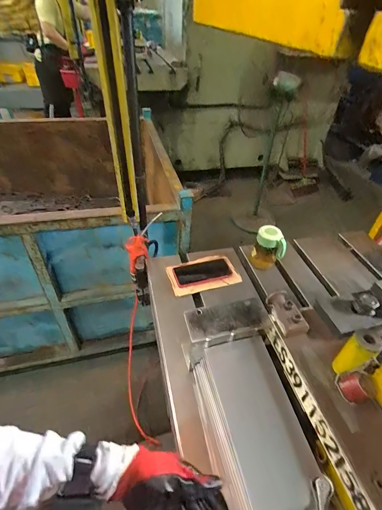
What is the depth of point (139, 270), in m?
0.84
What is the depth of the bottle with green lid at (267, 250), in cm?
82.2
